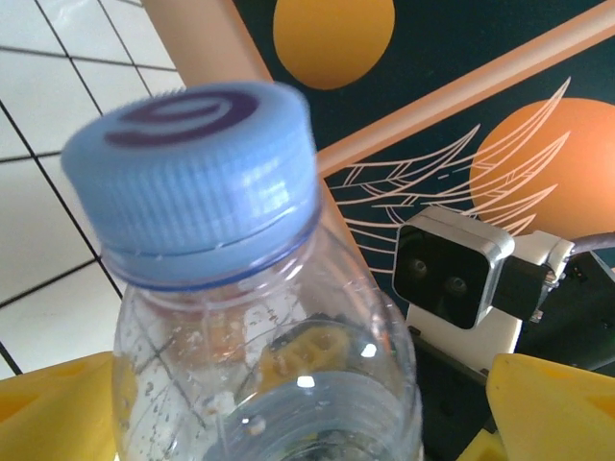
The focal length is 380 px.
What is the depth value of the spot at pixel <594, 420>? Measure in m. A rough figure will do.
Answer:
Roughly 0.06 metres.
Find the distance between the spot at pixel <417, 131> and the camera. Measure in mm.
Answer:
Roughly 567 millimetres.
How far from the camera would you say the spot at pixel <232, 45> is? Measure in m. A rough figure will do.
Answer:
Roughly 0.60 metres.
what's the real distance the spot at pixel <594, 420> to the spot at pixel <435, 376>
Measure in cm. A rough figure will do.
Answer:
Roughly 12 centimetres.
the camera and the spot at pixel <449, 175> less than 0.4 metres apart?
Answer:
Nope.
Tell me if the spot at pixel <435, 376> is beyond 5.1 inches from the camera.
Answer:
Yep.
